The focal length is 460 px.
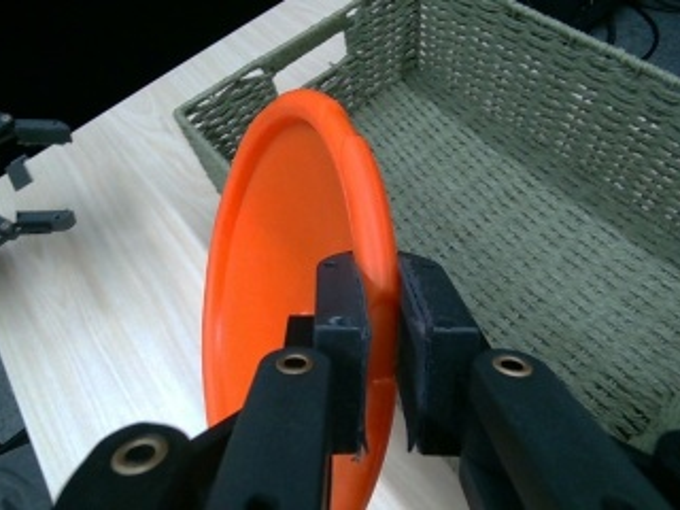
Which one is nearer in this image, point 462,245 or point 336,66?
point 462,245

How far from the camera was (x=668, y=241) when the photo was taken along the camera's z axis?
1.216 feet

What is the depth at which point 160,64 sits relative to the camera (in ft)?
2.74

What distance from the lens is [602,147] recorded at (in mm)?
377

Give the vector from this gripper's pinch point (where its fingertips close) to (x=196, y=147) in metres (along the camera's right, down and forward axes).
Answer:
(-0.119, -0.091, 0.249)

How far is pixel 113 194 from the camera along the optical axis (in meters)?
0.49

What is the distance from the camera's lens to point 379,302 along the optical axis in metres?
0.09

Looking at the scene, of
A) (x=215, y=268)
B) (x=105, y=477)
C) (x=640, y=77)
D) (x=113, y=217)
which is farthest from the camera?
(x=113, y=217)

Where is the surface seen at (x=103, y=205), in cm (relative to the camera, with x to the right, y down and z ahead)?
(-25.5, -5.4, 48.9)

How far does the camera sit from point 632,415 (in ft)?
1.03

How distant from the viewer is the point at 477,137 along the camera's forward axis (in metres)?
0.45

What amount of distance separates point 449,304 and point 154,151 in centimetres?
50.9

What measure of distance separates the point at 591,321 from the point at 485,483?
32.9cm

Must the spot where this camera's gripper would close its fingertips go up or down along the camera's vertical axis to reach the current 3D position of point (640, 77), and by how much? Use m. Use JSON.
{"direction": "up", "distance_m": 0.129}

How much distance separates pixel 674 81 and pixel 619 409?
8.65 inches

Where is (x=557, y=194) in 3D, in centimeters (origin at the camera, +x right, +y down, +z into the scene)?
(18.9, -5.3, 40.5)

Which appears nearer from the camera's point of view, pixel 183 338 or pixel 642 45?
pixel 183 338

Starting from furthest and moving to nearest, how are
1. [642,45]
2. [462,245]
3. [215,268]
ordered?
[642,45], [462,245], [215,268]

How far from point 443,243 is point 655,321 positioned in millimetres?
165

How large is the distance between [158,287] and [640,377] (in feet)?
1.30

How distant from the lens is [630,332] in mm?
340

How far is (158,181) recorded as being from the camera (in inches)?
19.44

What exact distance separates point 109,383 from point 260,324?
0.790ft

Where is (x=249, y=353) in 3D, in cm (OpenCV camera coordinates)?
(-4.5, 4.9, 22.6)

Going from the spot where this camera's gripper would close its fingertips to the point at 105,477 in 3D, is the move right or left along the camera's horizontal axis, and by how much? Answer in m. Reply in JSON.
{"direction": "left", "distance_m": 0.032}

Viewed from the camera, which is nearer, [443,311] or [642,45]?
[443,311]

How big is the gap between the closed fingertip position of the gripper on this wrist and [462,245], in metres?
0.30
